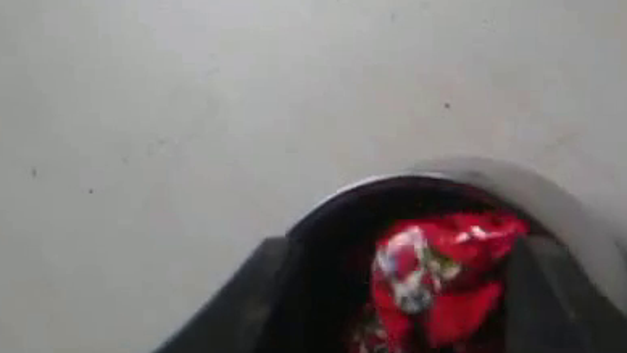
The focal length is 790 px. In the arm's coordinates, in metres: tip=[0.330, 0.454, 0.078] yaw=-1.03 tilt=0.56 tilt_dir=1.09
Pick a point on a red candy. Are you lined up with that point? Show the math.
Red candy: at (439, 269)
Where the gripper would land: (441, 278)
Gap right in the image ~ 0.000 m
Gap up in the image ~ 0.001 m
Image right, in the arm's axes = (cos(yaw), sin(yaw)) = (cos(-1.03), sin(-1.03)) = (0.515, -0.857)
Image up, in the arm's axes = (-sin(yaw), cos(yaw)) = (0.857, 0.515)
Move = gap right * image right + gap up * image up = 0.000 * (0.515, -0.857) + 0.001 * (0.857, 0.515) = (0.001, 0.001) m
Goal = tip + move = (0.330, 0.454) + (0.001, 0.001) = (0.331, 0.455) m
Length of the move = sqrt(0.001**2 + 0.001**2) = 0.001 m
Lined up (within 0.02 m)? 0.001 < 0.02, so yes
